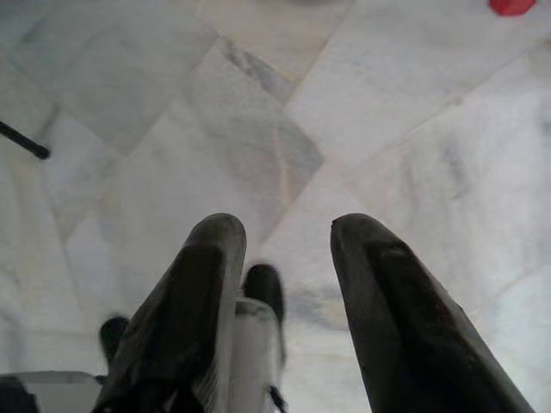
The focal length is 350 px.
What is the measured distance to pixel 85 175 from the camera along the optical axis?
702 mm

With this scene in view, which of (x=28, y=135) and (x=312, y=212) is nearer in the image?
(x=312, y=212)

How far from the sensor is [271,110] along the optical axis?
66.2 cm

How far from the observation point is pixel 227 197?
660 millimetres

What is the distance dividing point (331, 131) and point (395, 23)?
237 millimetres

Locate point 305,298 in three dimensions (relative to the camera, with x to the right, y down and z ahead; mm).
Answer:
(54, 177, 625)

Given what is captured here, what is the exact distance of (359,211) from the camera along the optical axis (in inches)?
24.76

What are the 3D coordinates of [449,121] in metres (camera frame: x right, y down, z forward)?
(0.316, -0.141, 0.626)

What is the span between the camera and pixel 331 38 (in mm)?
661

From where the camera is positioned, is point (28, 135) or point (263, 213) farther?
point (28, 135)

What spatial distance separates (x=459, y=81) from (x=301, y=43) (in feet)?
0.980

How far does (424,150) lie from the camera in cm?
62.7

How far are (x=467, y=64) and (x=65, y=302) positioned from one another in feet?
2.931

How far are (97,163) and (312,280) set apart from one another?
0.487 metres

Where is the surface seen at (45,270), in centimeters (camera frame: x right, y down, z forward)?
(-46.4, 14.4, 69.7)

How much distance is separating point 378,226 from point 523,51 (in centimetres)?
73.5

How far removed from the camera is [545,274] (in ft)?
1.940

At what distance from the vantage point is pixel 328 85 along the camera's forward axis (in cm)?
65.4

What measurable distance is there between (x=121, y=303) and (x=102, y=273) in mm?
72

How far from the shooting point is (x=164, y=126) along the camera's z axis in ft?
2.262
